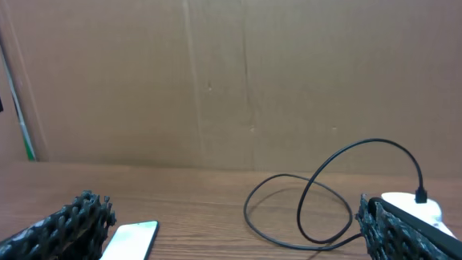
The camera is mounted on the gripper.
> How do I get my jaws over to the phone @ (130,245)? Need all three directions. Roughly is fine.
The phone @ (130,245) is 18 centimetres to the left, 30 centimetres down and 22 centimetres forward.
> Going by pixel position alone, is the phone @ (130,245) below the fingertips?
Yes.
